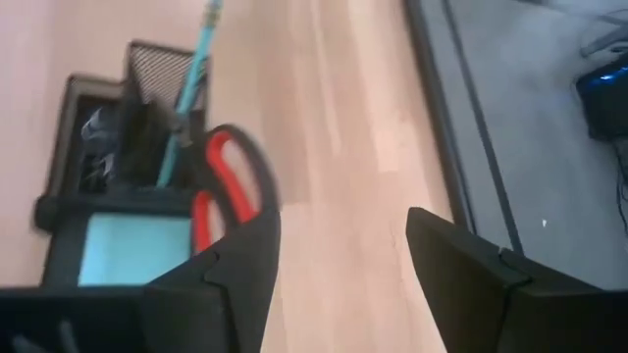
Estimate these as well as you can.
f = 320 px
The gripper should point straight at the scissors. How far must it move in each in-plane direction in millimeters? Answer in a sentence. Correction is 79 mm left and 6 mm up.
Is the gripper going to be short of the pale teal pen even after moving 62 mm in the direction it points? Yep.
left/right + up/down from the tool axis to the pale teal pen
Answer in millimeters. Tell me briefly. 95 mm left and 41 mm up.
Distance the end effector must still advance to draw level with the scissors in millimeters? Tell me briefly. Still 93 mm.
